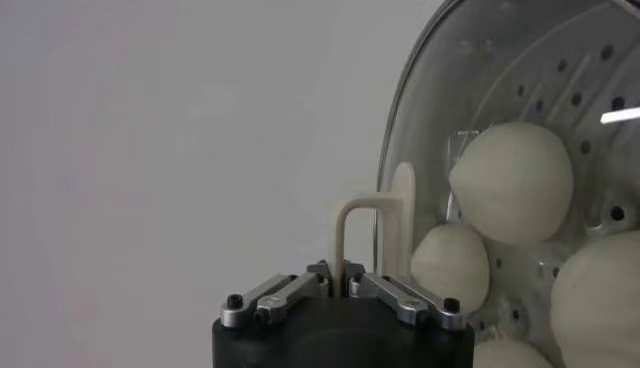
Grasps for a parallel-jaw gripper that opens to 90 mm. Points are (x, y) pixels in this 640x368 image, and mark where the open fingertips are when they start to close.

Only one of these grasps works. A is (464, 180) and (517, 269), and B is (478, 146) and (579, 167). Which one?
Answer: B

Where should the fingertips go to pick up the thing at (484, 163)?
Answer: [[490, 241], [534, 120]]

